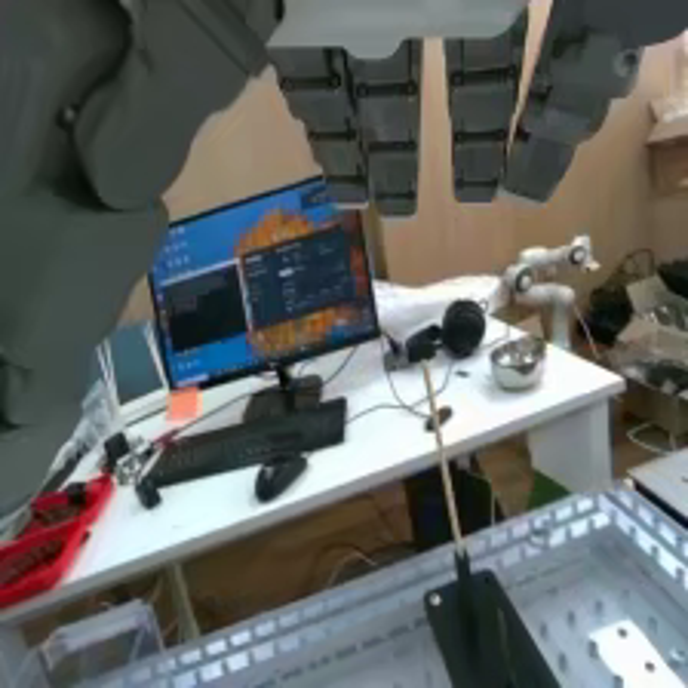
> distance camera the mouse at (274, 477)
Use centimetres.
The depth is 73.6 cm.
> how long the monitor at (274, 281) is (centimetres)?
I'd say 53.8 cm.
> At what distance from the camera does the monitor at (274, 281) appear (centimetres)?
Roughly 103.9 cm.
